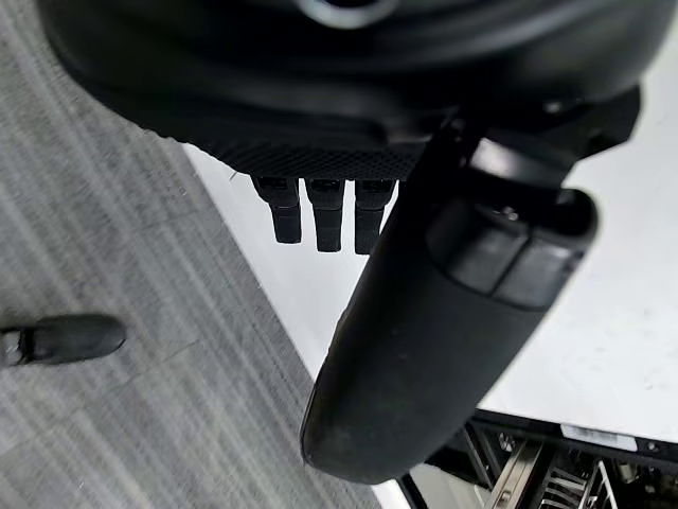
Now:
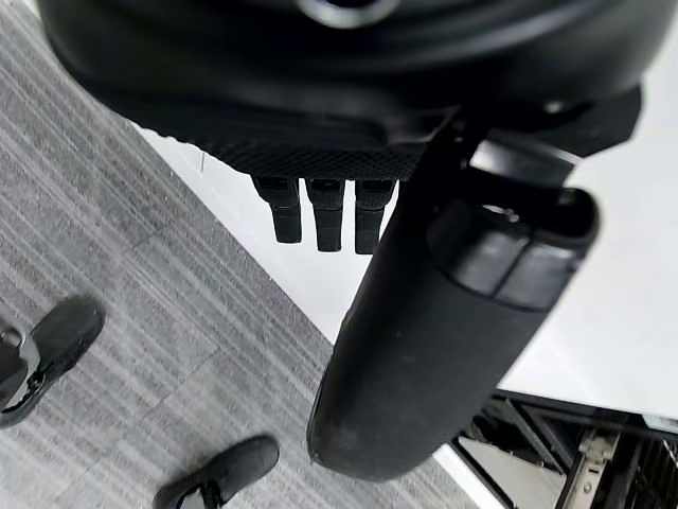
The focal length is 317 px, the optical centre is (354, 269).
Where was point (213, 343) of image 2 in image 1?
[194, 333]
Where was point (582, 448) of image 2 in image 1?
[510, 460]
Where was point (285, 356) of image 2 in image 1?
[258, 361]
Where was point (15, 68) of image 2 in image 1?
hidden
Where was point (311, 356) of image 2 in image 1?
[281, 366]
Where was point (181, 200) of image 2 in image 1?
[197, 199]
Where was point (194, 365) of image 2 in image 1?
[171, 350]
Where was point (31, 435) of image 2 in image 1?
out of view
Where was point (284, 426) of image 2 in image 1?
[241, 429]
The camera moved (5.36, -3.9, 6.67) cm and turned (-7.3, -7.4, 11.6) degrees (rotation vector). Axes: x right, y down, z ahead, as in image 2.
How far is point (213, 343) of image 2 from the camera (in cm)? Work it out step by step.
In image 1: (194, 333)
Lens distortion: small
Corrected for the turn = (194, 333) rotated by (7.3, 7.4, -11.6) degrees = (256, 314)
Disparity in x = 256 - 213 = 43 px
Pixels from centre = 256 - 354 = -98 px
Depth = (focal length * move right - pixels from centre * move ahead) / disparity = (317 * 5.36 - (-98) * 6.67) / 43 = (1699.12 - (-653.66)) / 43 = 2352.78 / 43 = 54.7 cm
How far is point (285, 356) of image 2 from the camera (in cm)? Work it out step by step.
In image 1: (258, 361)
Lens distortion: small
Corrected for the turn = (258, 361) rotated by (7.3, 7.4, -11.6) degrees = (318, 329)
Disparity in x = 318 - 285 = 33 px
Pixels from centre = 318 - 354 = -36 px
Depth = (focal length * move right - pixels from centre * move ahead) / disparity = (317 * 5.36 - (-36) * 6.67) / 33 = (1699.12 - (-240.12)) / 33 = 1939.24 / 33 = 58.8 cm
